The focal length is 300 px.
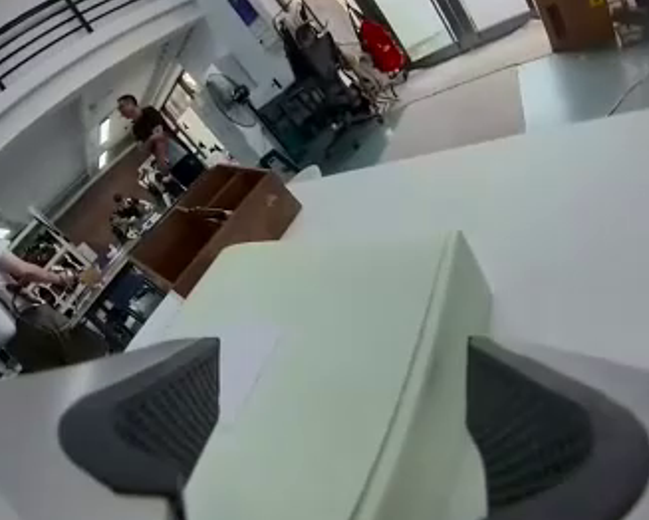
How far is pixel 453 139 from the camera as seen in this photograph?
1.662m

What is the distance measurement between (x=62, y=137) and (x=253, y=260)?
5.151 meters

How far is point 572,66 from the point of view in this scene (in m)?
1.237

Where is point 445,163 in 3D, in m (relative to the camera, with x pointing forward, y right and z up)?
(0.277, 0.124, 0.094)

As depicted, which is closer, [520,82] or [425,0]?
[520,82]

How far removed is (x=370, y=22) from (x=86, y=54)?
10.336 ft

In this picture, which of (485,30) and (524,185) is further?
(485,30)

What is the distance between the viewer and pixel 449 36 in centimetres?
230.9

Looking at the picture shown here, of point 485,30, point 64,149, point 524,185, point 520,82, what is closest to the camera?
point 524,185

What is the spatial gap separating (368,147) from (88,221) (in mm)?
6244

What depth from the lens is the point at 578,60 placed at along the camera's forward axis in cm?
122.2

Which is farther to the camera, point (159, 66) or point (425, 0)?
point (159, 66)

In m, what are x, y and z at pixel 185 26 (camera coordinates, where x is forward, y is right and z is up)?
(3.006, -1.940, 3.021)

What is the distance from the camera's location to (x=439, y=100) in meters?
2.086

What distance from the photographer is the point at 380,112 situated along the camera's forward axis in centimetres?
269.5

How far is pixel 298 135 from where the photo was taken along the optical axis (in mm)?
3592

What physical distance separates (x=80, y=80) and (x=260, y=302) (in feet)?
12.732

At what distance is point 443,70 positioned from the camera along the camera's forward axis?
239.7cm

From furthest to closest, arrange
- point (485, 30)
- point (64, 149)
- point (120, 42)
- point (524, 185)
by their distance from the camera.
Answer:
point (64, 149), point (120, 42), point (485, 30), point (524, 185)

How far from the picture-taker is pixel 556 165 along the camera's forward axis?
183 millimetres

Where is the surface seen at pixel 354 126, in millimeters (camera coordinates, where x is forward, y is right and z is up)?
(2831, 306, 1366)

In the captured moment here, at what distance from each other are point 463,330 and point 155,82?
6309 mm

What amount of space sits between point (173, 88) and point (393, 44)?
15.877 feet
